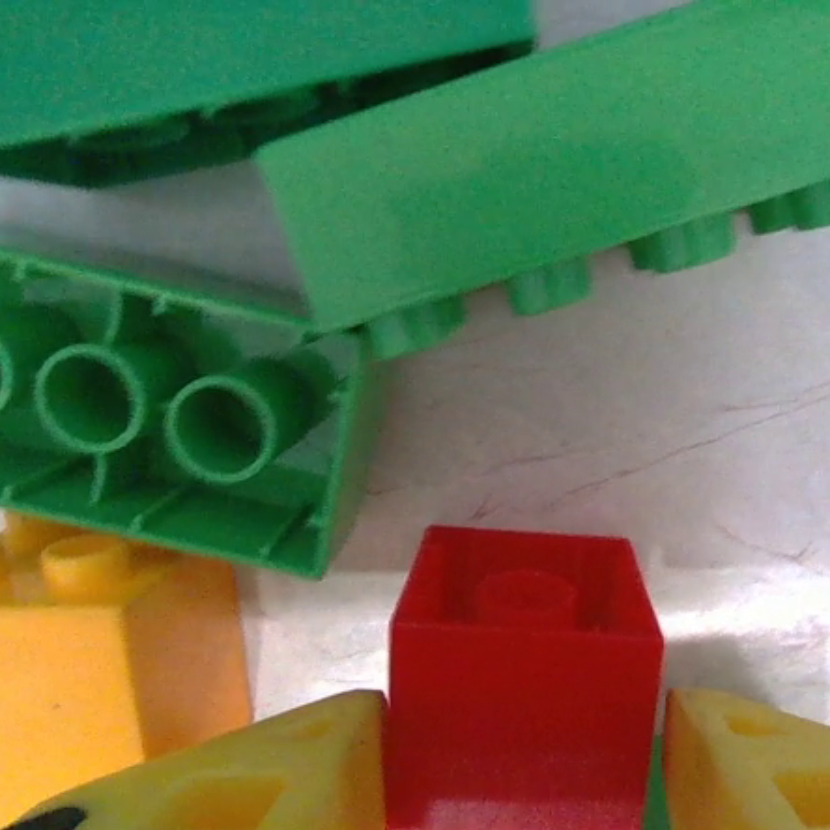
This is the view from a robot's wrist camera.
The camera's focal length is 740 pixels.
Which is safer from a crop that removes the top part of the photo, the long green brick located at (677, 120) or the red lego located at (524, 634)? The red lego
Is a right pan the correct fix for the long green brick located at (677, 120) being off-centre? Yes
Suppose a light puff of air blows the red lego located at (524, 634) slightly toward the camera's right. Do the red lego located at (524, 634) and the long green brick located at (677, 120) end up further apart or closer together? Closer together
